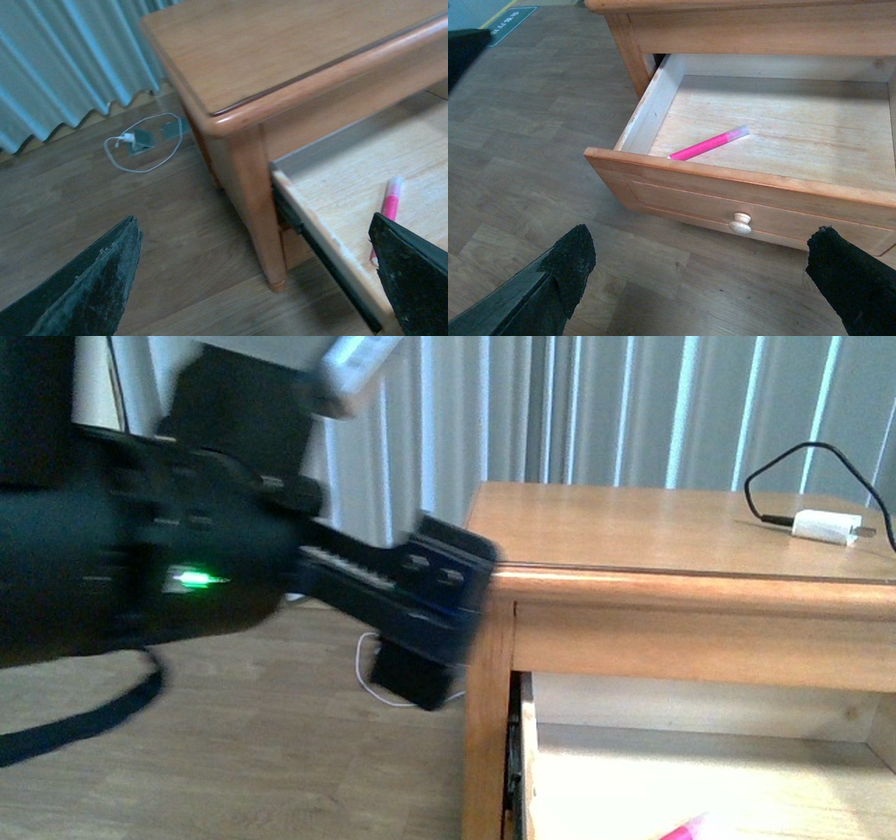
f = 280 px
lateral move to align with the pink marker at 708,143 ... 1.8 inches to the right
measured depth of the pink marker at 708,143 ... 16.7 inches
